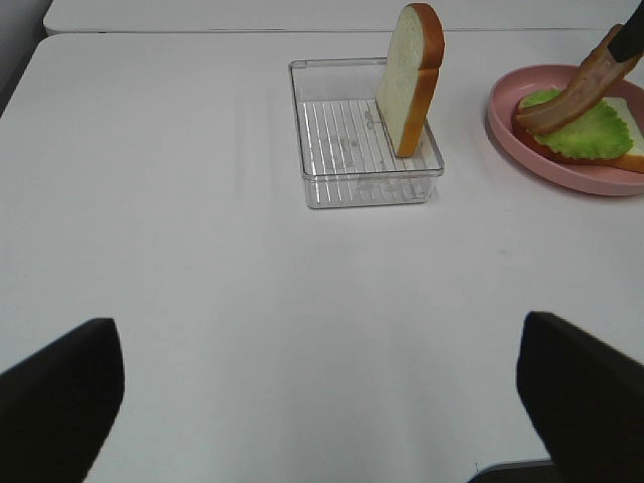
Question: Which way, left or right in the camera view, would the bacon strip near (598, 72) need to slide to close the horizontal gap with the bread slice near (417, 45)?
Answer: left

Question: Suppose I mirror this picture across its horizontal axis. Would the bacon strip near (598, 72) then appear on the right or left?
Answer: right

